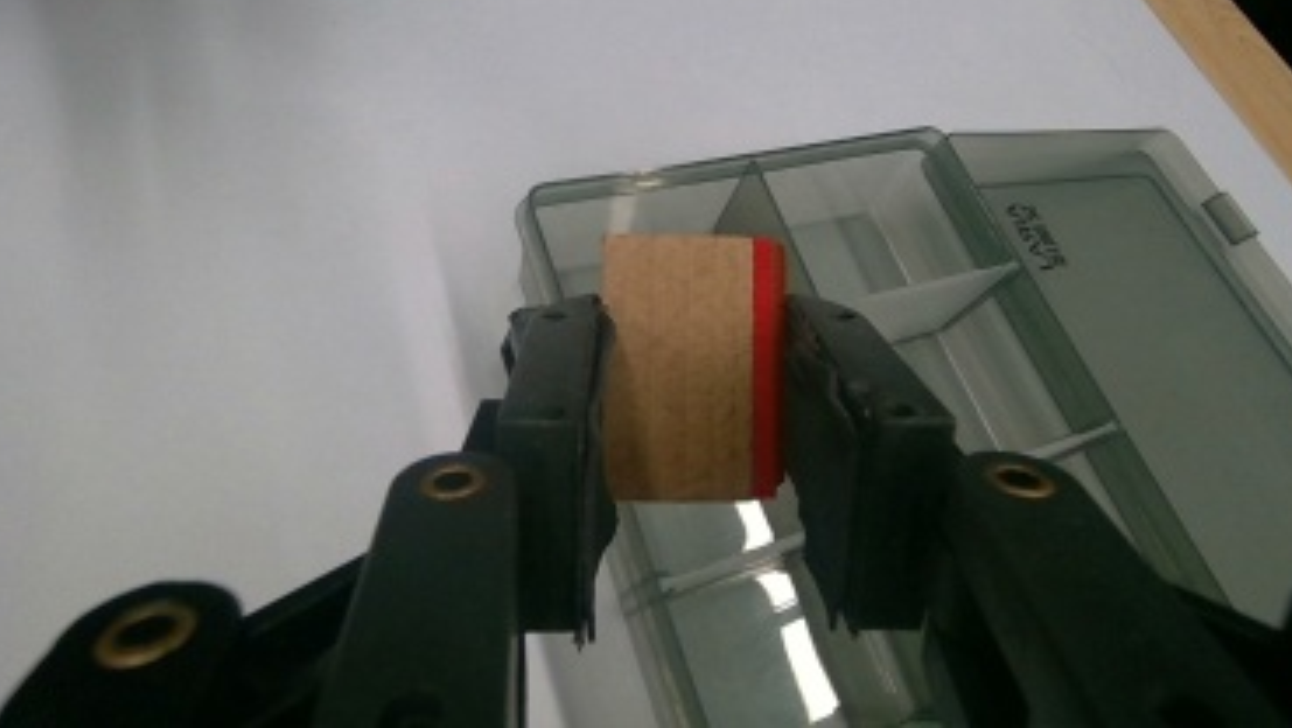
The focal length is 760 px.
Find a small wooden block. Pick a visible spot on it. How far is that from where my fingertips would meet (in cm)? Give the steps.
Where the fingertips would meet: pixel (689, 352), depth ≈ 11.2 cm
Small wooden block: pixel (695, 285), depth ≈ 8.7 cm
Ahead = object depth - fingertip depth = 8.7 - 11.2 = -2.5 cm
Right of the fingertips ≈ -0.1 cm
Down from the fingertips ≈ -0.9 cm
Total distance = √(ahead² + right² + down²) = √((-2.5)² + (-0.1)² + (-0.9)²) = 2.7 cm
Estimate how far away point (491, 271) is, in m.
0.222
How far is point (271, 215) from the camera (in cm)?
21.5
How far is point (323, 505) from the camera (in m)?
0.183
